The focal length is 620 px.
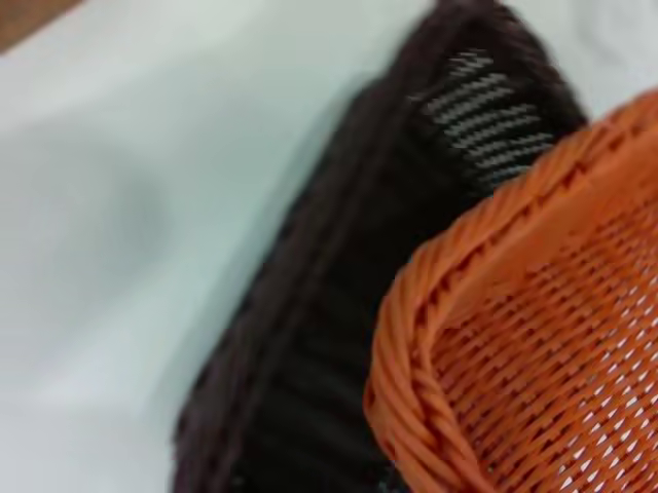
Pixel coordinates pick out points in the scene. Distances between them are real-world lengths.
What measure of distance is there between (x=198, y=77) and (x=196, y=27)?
0.99 inches

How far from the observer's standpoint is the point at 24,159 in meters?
0.265

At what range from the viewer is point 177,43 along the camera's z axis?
0.309m

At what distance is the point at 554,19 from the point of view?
1.727 feet

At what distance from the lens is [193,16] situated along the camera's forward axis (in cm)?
31.5

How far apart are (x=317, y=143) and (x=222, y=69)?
0.069m

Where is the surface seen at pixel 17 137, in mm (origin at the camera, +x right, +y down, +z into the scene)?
(-133, -46, 263)

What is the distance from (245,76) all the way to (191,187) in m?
0.069

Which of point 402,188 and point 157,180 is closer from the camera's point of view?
point 157,180

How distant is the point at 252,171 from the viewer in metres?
0.334

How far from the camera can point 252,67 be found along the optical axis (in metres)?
0.335

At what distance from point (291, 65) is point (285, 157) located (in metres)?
0.053

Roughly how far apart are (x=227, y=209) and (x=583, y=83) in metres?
0.381

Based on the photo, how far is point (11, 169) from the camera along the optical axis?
0.859ft

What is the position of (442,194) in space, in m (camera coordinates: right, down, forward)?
(0.070, -0.035, 0.411)

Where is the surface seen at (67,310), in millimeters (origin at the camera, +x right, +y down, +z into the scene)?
(-118, 28, 275)

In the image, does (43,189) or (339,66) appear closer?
(43,189)

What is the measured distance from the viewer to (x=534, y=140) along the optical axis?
411mm

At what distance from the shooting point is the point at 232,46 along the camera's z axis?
32.8cm

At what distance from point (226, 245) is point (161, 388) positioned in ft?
0.253
